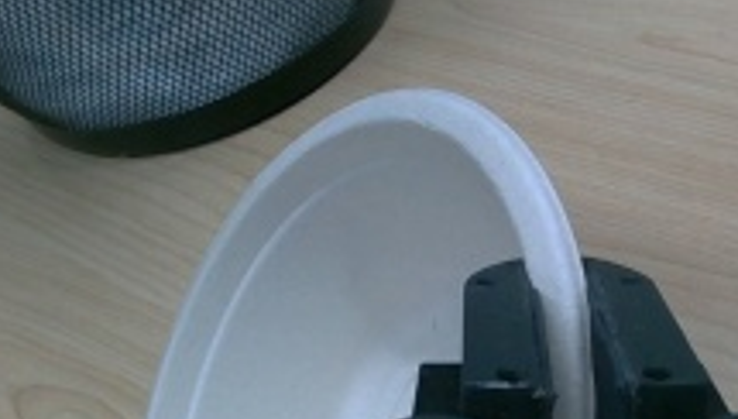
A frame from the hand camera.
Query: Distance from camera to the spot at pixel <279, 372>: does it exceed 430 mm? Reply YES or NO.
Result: NO
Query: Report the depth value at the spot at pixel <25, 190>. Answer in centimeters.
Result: About 34.1 cm
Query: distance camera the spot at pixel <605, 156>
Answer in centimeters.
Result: About 24.6 cm
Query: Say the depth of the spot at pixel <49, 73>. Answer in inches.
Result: About 12.4 in
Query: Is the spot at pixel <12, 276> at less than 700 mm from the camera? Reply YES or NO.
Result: YES
